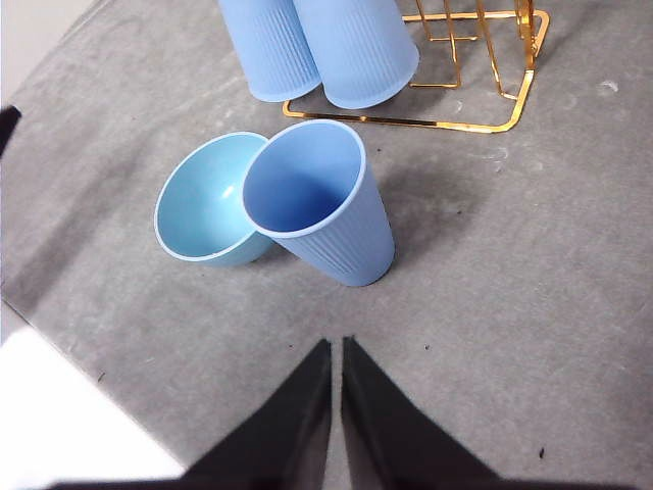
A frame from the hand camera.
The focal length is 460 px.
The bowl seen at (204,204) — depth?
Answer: The camera is 16.3 inches from the bowl seen at (204,204).
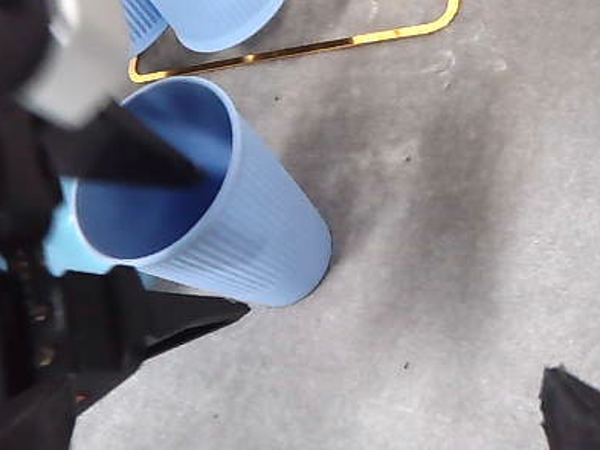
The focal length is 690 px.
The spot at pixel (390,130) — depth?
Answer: The camera is 13.9 inches from the spot at pixel (390,130).
